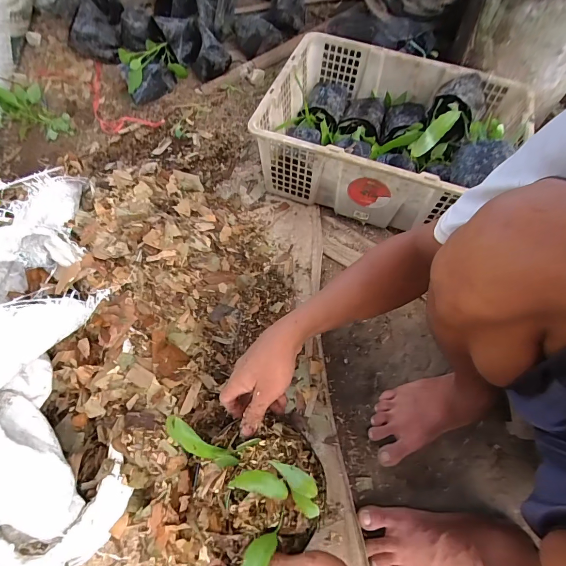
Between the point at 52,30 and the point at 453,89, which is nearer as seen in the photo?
the point at 453,89

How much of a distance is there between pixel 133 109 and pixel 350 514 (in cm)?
95.8

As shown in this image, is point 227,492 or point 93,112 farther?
point 93,112

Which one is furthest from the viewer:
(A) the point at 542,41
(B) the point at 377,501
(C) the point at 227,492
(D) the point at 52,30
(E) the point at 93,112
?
(D) the point at 52,30

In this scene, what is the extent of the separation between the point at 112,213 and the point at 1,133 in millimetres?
567

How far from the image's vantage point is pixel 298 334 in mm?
416

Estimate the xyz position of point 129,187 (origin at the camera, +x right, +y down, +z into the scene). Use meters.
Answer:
(-0.290, -0.181, 0.651)

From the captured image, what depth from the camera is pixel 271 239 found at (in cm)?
70.0

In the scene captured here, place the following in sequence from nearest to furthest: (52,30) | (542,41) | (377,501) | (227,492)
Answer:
(227,492), (377,501), (542,41), (52,30)

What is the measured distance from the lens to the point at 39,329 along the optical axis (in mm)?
424

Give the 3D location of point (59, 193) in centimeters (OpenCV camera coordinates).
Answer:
(-37.1, -14.9, 57.2)

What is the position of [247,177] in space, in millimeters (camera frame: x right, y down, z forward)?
(-77, -230, 754)

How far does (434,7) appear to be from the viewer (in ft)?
2.396

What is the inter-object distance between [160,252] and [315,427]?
0.382 meters

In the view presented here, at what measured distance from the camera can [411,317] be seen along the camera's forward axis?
63.7 centimetres

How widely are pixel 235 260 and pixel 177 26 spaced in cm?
60.0

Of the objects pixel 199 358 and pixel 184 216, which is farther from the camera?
pixel 184 216

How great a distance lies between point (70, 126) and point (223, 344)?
681 mm

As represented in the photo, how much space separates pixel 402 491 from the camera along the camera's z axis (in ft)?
1.722

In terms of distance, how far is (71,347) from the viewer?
0.529m

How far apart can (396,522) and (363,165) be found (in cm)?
53.4

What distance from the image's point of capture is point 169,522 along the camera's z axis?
18.02 inches

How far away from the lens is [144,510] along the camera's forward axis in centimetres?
45.3
